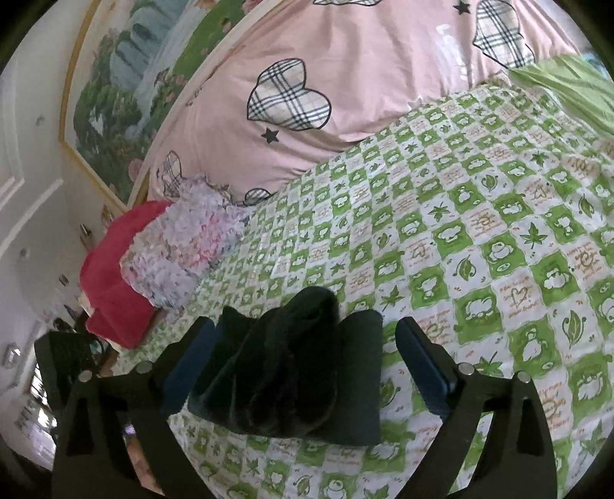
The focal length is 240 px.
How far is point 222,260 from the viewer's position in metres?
0.633

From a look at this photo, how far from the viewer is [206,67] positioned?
0.554 m

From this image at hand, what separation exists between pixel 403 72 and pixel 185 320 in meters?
0.805

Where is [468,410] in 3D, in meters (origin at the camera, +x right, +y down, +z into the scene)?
(0.049, 0.047, 0.045)

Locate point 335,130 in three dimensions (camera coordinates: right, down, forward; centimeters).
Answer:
(6.7, -26.0, 45.3)

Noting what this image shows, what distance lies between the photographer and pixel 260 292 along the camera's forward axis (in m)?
0.422

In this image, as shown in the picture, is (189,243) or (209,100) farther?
(189,243)

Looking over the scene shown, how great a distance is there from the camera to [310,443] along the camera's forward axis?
0.569 feet

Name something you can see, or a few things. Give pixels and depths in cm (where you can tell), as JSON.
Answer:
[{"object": "pants", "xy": [292, 369]}, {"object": "red blanket", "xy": [111, 284], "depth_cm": 56.7}, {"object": "fluffy floral cloth", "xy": [184, 246], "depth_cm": 62.7}, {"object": "framed painting", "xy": [115, 100]}]

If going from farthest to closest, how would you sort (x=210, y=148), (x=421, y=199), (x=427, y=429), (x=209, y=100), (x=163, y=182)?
(x=163, y=182) → (x=210, y=148) → (x=209, y=100) → (x=421, y=199) → (x=427, y=429)

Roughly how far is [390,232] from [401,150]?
0.657ft

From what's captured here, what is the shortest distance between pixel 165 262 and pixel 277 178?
0.410 m

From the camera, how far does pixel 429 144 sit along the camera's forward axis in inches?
13.37

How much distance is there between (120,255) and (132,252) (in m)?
0.060

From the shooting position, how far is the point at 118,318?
53.0 centimetres

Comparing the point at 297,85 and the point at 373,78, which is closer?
the point at 373,78

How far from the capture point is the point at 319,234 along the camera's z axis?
41.7 cm

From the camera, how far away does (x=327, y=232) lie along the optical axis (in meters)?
0.408
